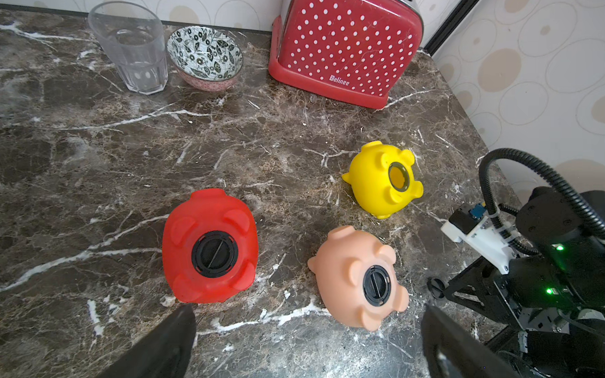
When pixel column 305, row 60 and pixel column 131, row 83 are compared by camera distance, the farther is pixel column 305, row 60.
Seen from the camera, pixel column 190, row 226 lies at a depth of 9 inches.
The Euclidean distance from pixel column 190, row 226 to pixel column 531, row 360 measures 23 inches.
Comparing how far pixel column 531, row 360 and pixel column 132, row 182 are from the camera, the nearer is pixel column 132, row 182.
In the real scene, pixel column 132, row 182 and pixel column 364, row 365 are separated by 16 inches, point to point.
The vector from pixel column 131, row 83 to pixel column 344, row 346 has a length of 19 inches.
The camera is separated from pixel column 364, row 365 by 13 inches.
